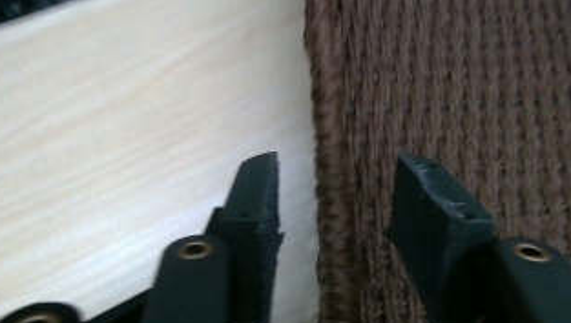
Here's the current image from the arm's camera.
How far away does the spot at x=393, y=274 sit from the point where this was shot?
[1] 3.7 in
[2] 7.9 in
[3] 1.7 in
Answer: [2]
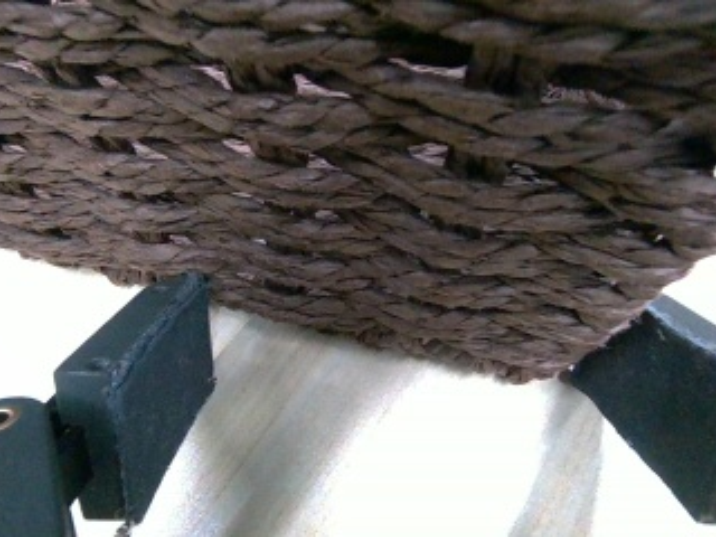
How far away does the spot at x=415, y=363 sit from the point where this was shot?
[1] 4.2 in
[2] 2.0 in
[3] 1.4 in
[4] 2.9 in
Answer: [1]
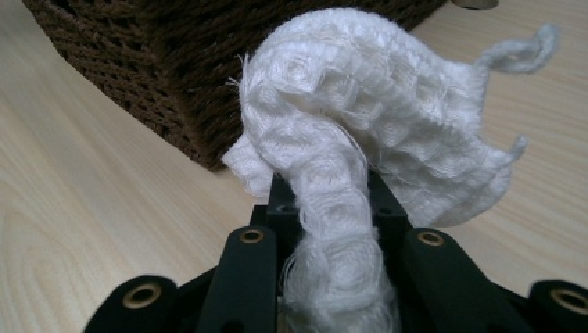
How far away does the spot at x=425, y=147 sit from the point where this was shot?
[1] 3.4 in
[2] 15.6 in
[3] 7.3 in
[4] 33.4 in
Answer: [1]
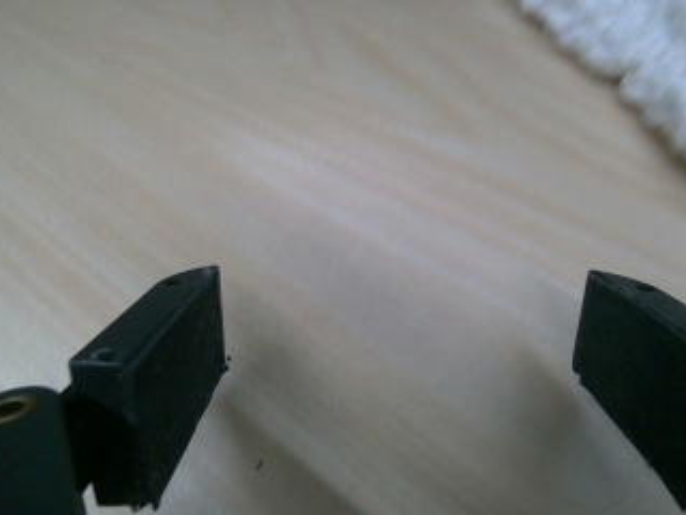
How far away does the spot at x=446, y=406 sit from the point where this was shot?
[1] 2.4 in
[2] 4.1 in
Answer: [2]
